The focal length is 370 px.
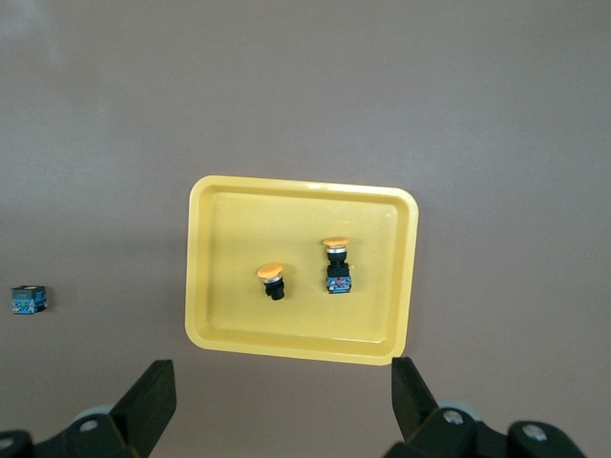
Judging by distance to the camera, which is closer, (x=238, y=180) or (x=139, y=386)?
(x=139, y=386)

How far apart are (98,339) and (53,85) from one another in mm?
410

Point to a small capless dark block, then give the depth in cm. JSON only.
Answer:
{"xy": [29, 301], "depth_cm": 57.2}

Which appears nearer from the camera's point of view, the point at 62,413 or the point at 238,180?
the point at 238,180

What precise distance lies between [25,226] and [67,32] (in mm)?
312

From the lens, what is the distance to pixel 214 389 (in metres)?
0.596

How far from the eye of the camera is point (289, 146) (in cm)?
55.4

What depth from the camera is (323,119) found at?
1.792ft

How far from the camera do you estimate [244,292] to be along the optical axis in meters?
0.579

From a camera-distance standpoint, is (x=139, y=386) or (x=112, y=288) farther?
(x=112, y=288)

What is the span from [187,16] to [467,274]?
0.569 m

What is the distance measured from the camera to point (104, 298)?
1.952 feet

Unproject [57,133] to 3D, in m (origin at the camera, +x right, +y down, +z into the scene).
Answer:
(-0.393, -0.154, 0.576)

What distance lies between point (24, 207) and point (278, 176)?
0.417 meters

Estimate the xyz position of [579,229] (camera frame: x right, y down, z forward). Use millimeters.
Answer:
(398, -2, 534)

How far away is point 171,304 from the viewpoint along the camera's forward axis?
0.588 metres

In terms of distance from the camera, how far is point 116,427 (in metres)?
0.109

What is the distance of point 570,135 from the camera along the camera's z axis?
524 mm
